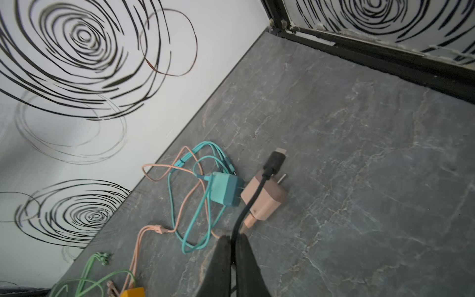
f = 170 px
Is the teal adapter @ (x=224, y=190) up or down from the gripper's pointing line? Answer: down
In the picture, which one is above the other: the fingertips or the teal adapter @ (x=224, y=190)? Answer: the teal adapter @ (x=224, y=190)
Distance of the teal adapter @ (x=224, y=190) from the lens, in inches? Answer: 9.4
